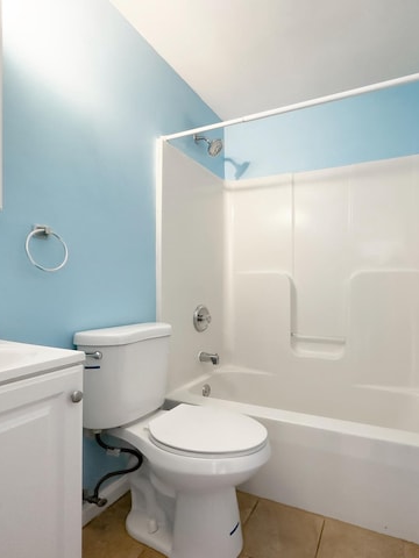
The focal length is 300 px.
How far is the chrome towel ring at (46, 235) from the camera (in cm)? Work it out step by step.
Opposite edges: (46, 226), (46, 272)
True size ≈ 16.0 cm
Apparent size = 272 - 226 = 46 px
Distance from the camera = focal length · true size / apparent size = 300 · 16.0 / 46 = 104.3 cm
